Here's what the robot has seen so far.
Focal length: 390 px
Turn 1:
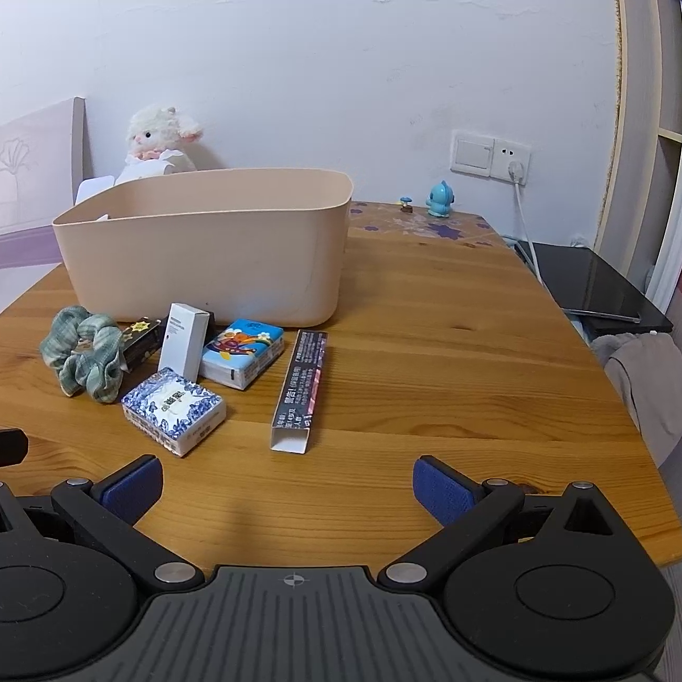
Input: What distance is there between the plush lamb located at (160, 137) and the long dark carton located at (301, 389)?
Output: 61.9 cm
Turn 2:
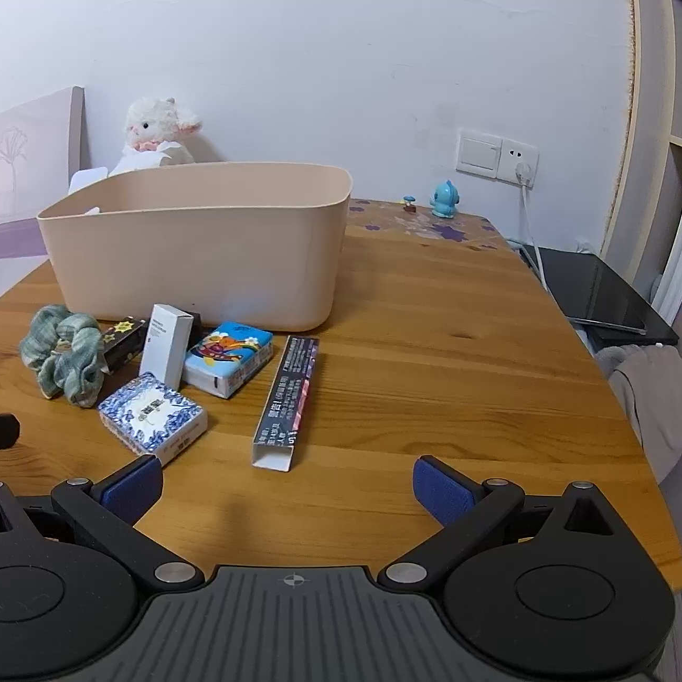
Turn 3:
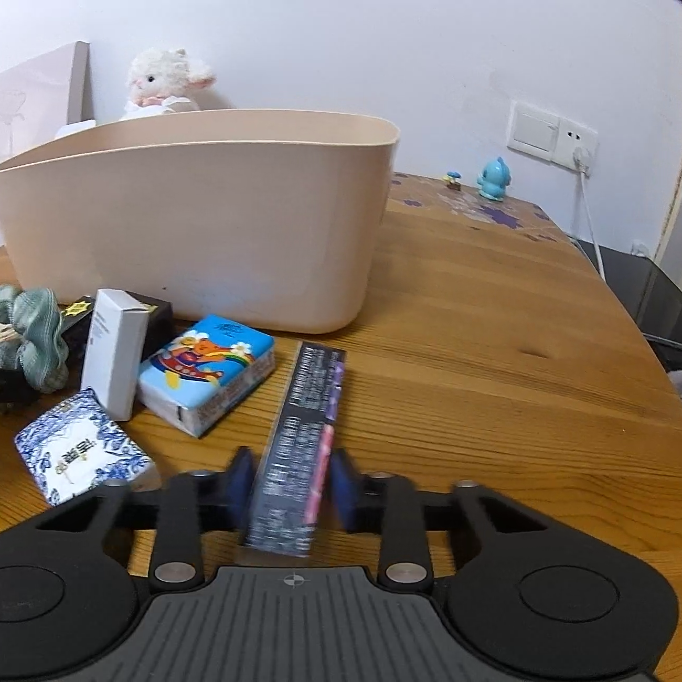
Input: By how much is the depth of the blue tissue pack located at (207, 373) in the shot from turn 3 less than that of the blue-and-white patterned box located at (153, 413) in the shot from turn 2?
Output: 5.5 cm
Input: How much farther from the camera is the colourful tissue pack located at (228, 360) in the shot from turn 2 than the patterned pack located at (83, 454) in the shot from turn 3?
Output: 13.8 cm
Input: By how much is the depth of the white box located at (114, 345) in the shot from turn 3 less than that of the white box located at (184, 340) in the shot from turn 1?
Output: 12.3 cm
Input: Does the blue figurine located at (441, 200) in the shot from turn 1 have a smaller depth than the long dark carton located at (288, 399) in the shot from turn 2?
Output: no
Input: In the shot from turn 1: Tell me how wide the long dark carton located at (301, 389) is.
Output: 2.4 cm
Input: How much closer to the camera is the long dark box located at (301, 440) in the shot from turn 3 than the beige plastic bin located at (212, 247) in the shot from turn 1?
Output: 14.9 cm
